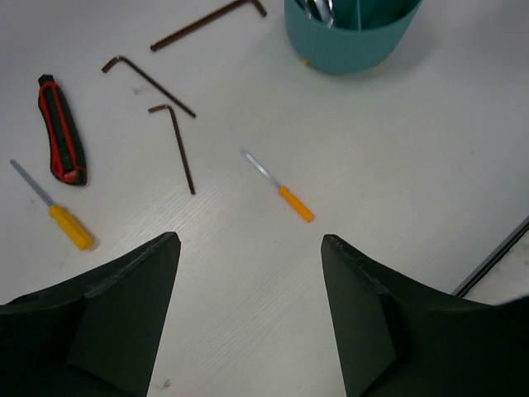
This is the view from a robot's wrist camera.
**Question:** Turning the image 90 degrees clockwise, in which half would the yellow handle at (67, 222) land, bottom or top?
**Answer:** top

**Question:** Nudging the yellow handle so it sits further from the image's vertical centre line means moving it which way, left or right?
**Answer:** left

